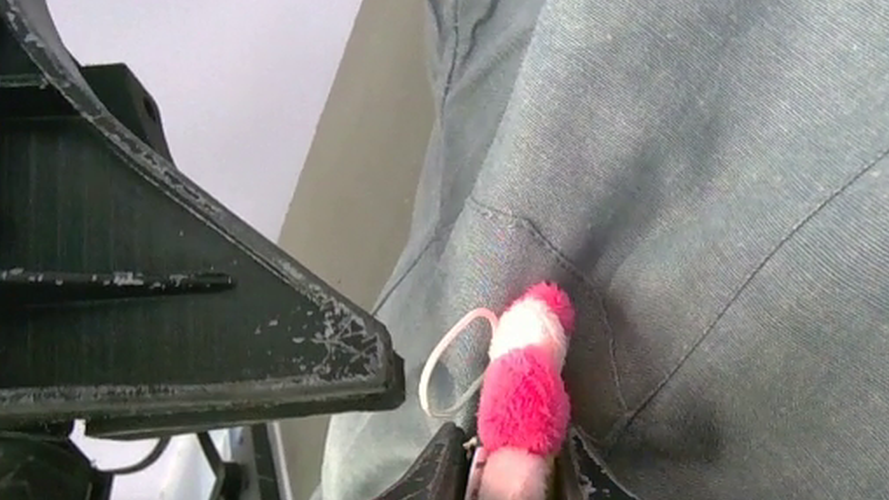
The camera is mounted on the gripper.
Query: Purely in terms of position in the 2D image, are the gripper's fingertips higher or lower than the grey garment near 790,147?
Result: Lower
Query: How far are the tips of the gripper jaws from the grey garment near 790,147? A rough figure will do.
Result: Approx. 8 centimetres
